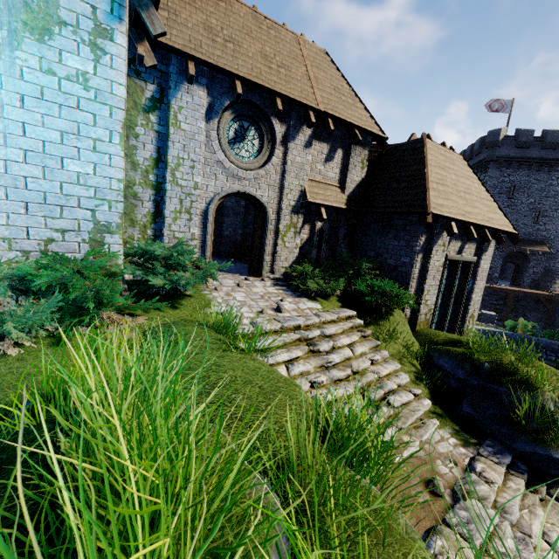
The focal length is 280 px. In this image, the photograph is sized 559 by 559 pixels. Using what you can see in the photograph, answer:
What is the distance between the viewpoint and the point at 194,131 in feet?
25.9

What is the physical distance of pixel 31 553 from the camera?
1.23 m

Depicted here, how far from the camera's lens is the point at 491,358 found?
24.9 ft

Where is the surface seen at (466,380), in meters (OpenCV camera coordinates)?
(4.93, 2.66, 7.36)

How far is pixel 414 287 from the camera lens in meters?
10.2

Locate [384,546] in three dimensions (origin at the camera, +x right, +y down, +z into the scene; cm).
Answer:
(65, 164, 171)

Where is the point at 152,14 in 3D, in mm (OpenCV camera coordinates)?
(-2501, -5216, 5500)

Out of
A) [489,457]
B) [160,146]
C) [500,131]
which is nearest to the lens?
[489,457]

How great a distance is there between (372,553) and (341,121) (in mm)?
11289

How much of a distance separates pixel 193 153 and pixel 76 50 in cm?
379

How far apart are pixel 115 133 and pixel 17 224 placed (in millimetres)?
2119

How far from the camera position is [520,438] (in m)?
5.98

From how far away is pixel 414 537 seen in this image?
183cm

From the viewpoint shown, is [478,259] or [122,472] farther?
[478,259]

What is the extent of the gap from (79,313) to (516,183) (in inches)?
1661

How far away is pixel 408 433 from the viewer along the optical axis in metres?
5.93

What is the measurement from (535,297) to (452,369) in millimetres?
35214

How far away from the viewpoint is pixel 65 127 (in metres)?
4.38

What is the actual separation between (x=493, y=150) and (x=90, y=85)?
39.9 m

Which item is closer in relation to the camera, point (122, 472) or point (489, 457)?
point (122, 472)

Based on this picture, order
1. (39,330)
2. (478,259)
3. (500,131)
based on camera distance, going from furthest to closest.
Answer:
(500,131), (478,259), (39,330)

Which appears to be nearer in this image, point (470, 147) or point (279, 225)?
point (279, 225)

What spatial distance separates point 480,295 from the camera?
12734 millimetres
